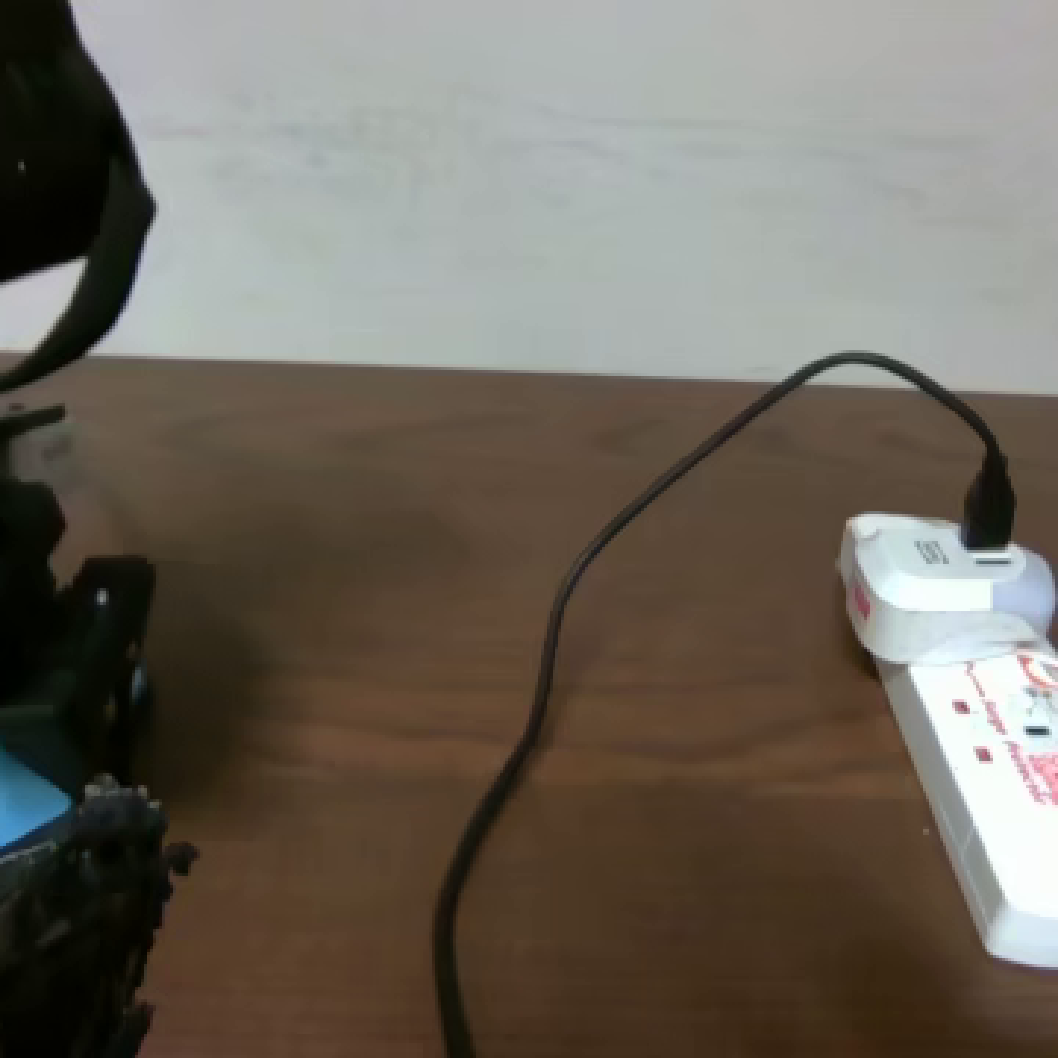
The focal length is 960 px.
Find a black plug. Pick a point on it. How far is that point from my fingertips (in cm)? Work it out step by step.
Where the fingertips would meet: pixel (606, 875), depth ≈ 9.5 cm
Black plug: pixel (991, 495), depth ≈ 33.3 cm
Ahead = object depth - fingertip depth = 33.3 - 9.5 = 23.8 cm
Right of the fingertips ≈ 13.5 cm
Down from the fingertips ≈ -4.5 cm
Distance = √(ahead² + right² + down²) = √(23.8² + 13.5² + (-4.5)²) = 27.7 cm
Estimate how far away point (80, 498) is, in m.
0.462
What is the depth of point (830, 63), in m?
0.516
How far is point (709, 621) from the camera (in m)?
0.397
